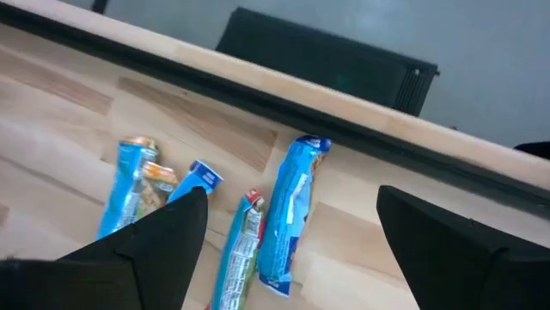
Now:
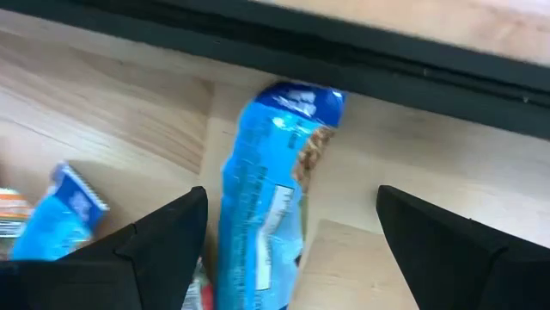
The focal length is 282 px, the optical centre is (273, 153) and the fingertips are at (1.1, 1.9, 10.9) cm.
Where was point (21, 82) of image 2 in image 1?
[185, 119]
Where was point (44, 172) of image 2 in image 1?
[186, 164]
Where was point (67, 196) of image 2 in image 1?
[201, 173]
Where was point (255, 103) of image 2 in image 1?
[296, 142]
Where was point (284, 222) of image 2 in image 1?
[302, 194]
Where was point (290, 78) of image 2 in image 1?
[311, 134]
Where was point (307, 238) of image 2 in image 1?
[310, 208]
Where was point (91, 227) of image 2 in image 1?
[212, 187]
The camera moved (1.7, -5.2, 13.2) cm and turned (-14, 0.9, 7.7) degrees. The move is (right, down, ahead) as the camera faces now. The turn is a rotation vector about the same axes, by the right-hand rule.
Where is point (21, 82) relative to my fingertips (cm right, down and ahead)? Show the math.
Same point in image 1: (185, 119)
Lens distortion: small
Corrected for the turn = (185, 119) rotated by (14, -0.9, -7.7) degrees = (166, 59)
Parallax in x = 166 - 21 = 145 px
Pixels from centre = 166 - 273 = -107 px
Depth = (focal length * move right - pixels from centre * move ahead) / parallax = (282 * 1.7 - (-107) * 13.2) / 145 = (479.4 - (-1412.4)) / 145 = 1891.8 / 145 = 13.0 cm
Right of the camera ~ -11.8 cm
Down from the camera ~ -3.3 cm
Offset = (right, down, depth) - fingertips = (-11.8, -3.3, 13.0) - (1.1, 1.9, 10.9) = (-12.9, -5.2, 2.1) cm
Is that point where the fingertips would close? no
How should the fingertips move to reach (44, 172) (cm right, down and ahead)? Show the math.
Same point in image 1: (186, 164)
Lens distortion: small
Corrected for the turn = (186, 164) rotated by (14, -0.9, -7.7) degrees = (177, 107)
Parallax in x = 177 - 44 = 133 px
Pixels from centre = 177 - 273 = -96 px
Depth = (focal length * move right - pixels from centre * move ahead) / parallax = (282 * 1.7 - (-96) * 13.2) / 133 = (479.4 - (-1267.2)) / 133 = 1746.6 / 133 = 13.1 cm
Right of the camera ~ -10.8 cm
Down from the camera ~ 0.9 cm
Offset = (right, down, depth) - fingertips = (-10.8, 0.9, 13.1) - (1.1, 1.9, 10.9) = (-11.9, -1.0, 2.2) cm
Is that point where the fingertips would close? no
